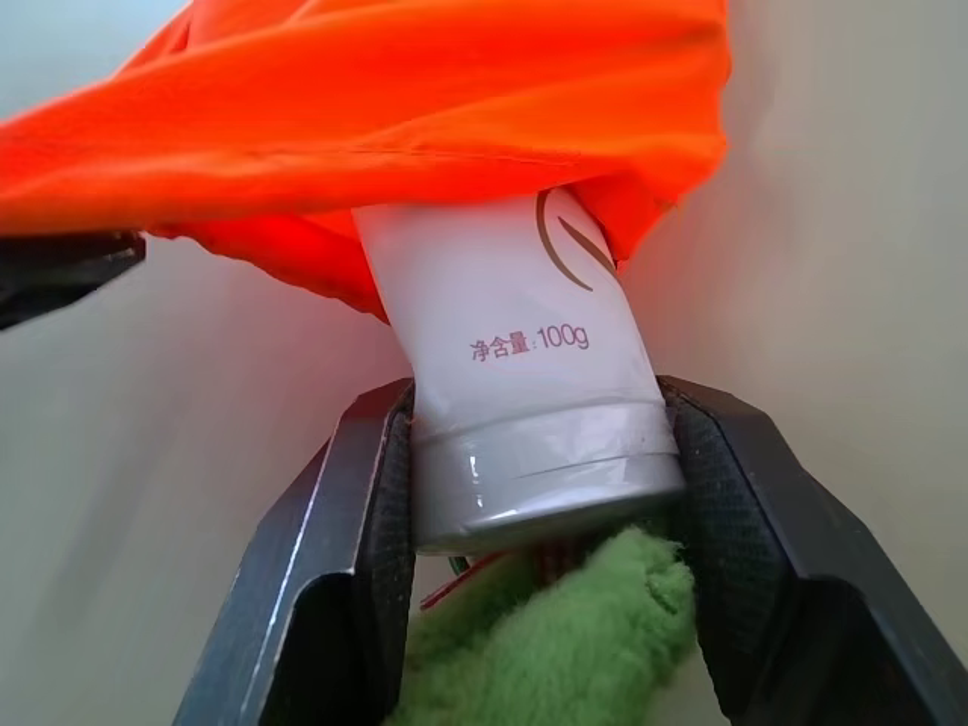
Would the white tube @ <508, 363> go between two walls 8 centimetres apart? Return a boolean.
True
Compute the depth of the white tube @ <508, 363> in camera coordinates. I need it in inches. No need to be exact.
3 inches
